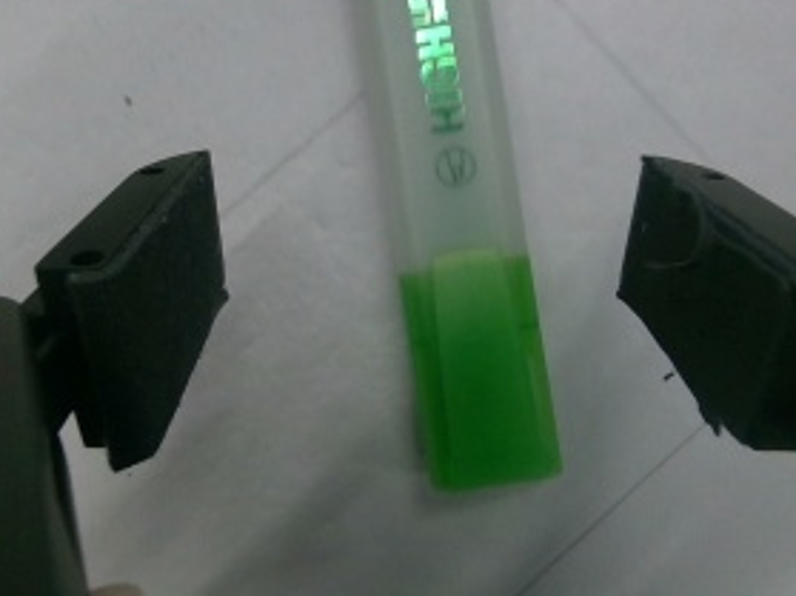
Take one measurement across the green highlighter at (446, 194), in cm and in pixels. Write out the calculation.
Real span ≈ 2.3 cm
Edges: (391, 203), (515, 184)
Apparent span = √((515 − 391)² + (203 − 184)²) = 125 px
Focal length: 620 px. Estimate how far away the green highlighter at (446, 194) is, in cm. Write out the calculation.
Depth = focal length × real span ÷ apparent span = 620 × 2.3 ÷ 125 = 11.4 cm
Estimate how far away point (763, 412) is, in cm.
7.7
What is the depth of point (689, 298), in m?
0.089
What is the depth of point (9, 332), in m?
0.070
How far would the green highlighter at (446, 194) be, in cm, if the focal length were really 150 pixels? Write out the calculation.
Depth = focal length × real span ÷ apparent span = 150 × 2.3 ÷ 125 = 2.8 cm
